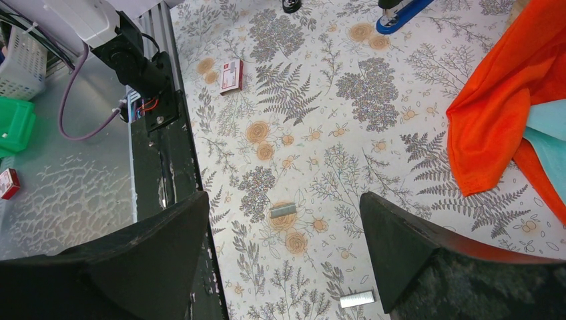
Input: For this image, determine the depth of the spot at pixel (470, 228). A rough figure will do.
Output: roughly 31cm
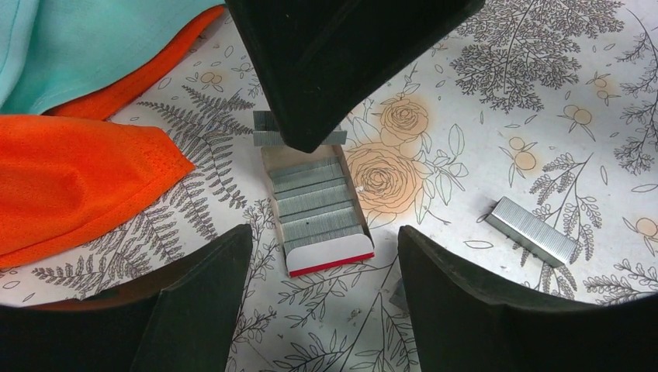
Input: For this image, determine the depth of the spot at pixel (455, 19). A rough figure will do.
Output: roughly 8cm
